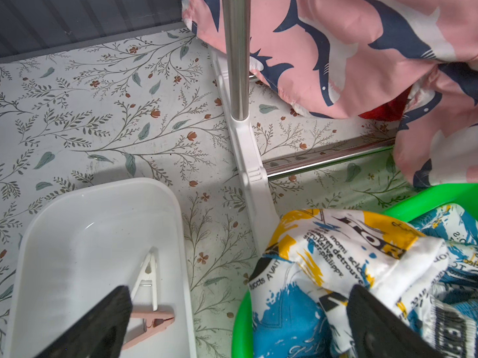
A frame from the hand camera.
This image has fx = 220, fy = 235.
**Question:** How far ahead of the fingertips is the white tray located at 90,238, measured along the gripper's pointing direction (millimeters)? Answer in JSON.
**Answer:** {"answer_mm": 156}

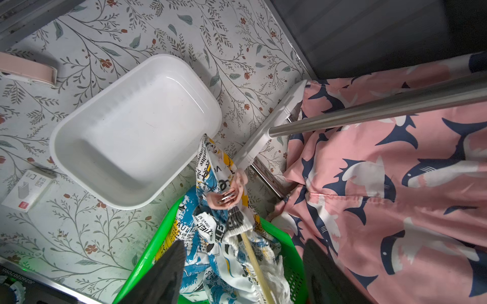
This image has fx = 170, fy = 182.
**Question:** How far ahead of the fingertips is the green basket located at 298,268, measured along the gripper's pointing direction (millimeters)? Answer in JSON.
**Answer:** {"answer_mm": 189}

